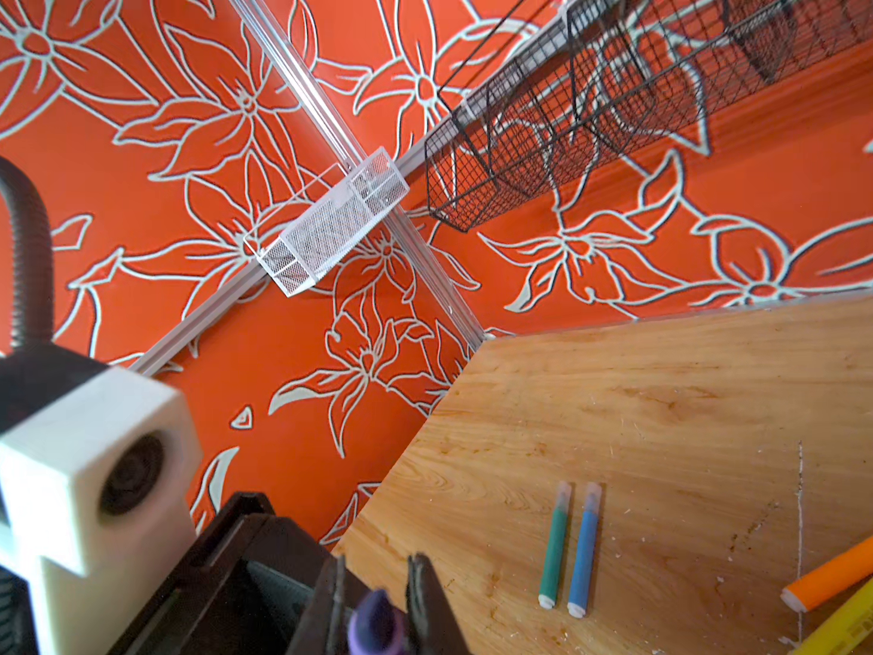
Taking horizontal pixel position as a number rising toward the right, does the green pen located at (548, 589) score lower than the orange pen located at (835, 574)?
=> yes
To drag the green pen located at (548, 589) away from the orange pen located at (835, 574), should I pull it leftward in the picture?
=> yes
